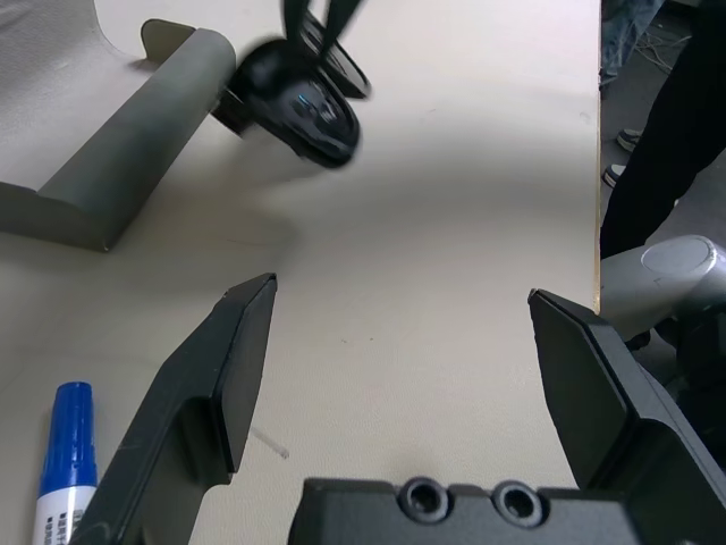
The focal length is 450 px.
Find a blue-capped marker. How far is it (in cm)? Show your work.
Pixel: (62, 454)
Edge pixels: (44, 461), (96, 469)
Size in the image = sqrt((96 - 44)**2 + (469 - 461)**2) = 53 px
True size ~ 1.4 cm
Distance from the camera = focal length * true size / size in the image = 450 * 1.4 / 53 = 11.9 cm
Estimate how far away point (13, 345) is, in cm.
15.8
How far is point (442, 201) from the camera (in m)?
0.247
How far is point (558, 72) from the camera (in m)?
0.376
